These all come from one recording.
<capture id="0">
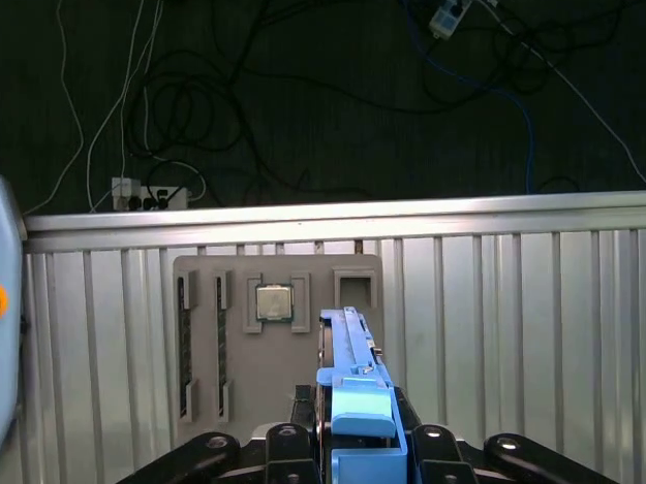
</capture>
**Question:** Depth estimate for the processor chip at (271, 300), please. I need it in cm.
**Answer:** 39.7

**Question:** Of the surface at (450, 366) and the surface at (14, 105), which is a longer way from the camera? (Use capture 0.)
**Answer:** surface at (14, 105)

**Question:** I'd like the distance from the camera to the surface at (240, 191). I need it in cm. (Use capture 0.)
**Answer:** 125.6

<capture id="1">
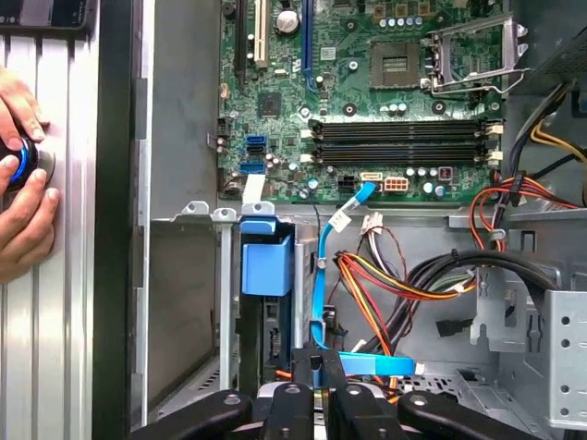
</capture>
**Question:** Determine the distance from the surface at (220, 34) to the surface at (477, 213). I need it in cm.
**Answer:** 28.3

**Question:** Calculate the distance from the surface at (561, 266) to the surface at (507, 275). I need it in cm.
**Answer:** 4.9

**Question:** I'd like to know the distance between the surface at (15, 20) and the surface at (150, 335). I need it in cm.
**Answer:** 39.0

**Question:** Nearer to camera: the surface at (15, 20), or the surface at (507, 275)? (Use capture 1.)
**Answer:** surface at (507, 275)

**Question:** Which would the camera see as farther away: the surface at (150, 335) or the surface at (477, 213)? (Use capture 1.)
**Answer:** surface at (477, 213)

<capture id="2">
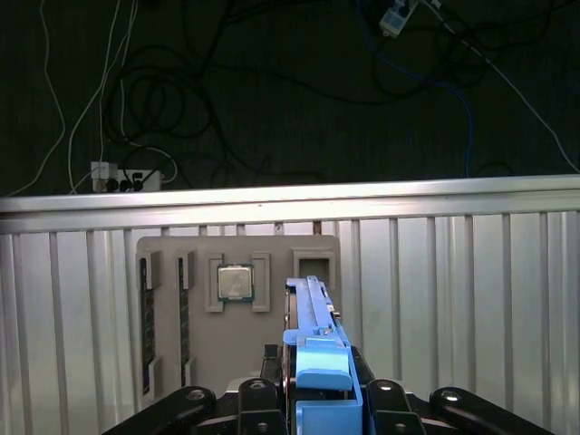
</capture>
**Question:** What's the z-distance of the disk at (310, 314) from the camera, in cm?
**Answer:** 16.8

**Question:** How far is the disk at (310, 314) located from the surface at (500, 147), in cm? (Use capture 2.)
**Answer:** 130.4

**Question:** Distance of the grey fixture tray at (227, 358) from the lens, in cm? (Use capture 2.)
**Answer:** 37.2

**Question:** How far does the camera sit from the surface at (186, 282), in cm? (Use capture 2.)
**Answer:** 34.9

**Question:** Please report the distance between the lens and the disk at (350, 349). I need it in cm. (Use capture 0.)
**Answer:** 16.7

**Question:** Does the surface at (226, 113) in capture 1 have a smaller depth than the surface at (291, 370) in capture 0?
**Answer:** Yes

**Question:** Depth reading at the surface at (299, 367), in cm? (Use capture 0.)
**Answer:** 40.9

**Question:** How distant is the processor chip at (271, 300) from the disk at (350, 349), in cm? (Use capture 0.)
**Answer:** 23.8

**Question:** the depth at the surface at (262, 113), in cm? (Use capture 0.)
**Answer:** 124.9

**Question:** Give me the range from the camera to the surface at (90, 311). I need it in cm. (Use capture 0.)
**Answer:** 42.3

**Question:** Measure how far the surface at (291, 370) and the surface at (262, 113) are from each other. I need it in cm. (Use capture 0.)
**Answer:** 100.1

